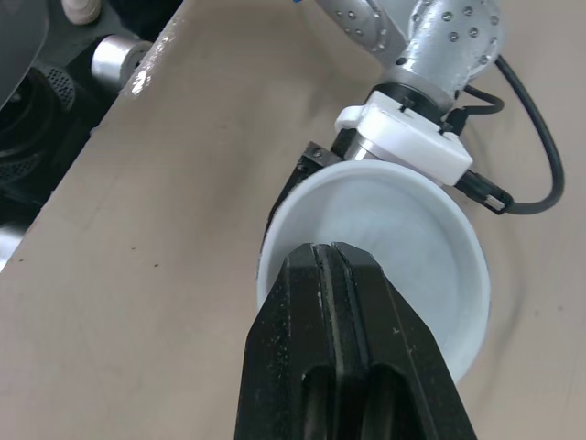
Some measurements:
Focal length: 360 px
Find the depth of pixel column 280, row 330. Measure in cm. 6 cm.
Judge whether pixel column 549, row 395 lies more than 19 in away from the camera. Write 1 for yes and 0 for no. 0
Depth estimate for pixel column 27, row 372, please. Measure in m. 0.21 m.
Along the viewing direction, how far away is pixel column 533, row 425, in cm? 24 cm.
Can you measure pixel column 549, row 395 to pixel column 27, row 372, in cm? 34 cm.
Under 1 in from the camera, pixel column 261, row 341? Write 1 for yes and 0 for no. 0
